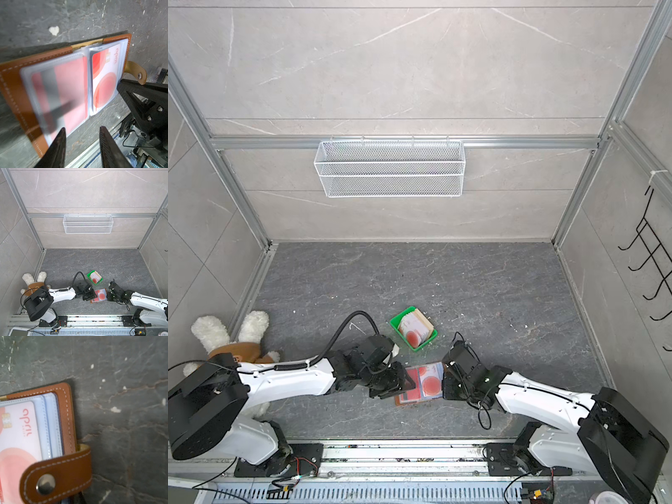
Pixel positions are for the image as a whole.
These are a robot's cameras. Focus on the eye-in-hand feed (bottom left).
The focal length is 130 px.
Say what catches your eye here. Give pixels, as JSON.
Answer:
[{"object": "snap strap", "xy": [61, 476]}]

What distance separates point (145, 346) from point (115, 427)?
0.048 metres

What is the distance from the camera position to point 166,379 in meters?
0.080

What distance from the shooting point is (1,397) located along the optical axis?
10.5 cm

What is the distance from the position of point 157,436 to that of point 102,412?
0.035m

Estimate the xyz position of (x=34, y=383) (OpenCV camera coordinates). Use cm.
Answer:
(-4.0, -2.8, 9.8)

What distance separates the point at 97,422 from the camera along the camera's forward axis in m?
0.090

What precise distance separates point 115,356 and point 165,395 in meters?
0.037

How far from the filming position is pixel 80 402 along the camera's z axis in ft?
0.299

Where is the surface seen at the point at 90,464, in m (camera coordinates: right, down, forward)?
(0.004, 0.027, 0.081)

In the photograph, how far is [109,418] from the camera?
88mm

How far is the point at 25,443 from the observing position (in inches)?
3.61

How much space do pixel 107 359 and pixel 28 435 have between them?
0.243 ft

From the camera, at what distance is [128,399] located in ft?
0.277

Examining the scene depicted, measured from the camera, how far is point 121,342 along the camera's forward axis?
83 mm
